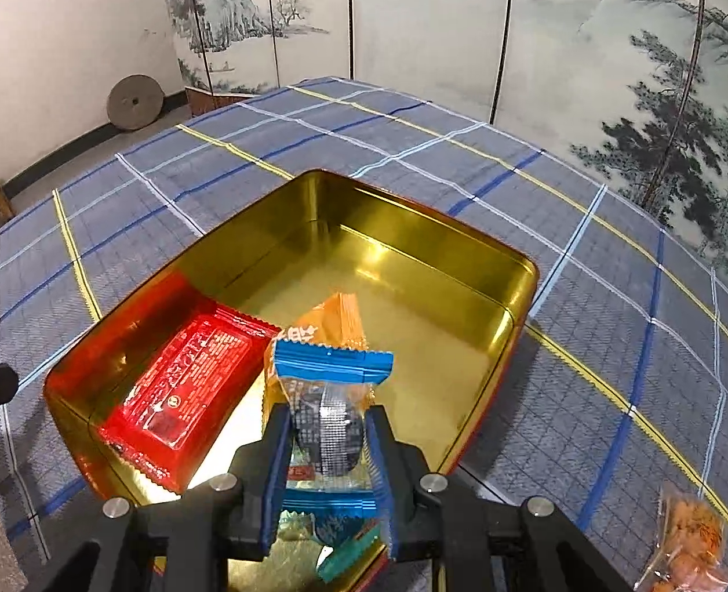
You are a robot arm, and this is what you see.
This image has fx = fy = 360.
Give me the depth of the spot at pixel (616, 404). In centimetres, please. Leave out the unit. 18.9
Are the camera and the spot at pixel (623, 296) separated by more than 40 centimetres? no
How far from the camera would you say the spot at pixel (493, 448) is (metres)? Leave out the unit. 0.171
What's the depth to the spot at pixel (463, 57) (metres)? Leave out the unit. 0.839
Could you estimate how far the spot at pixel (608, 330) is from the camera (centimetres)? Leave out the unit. 23.2
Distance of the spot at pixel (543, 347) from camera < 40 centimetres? yes
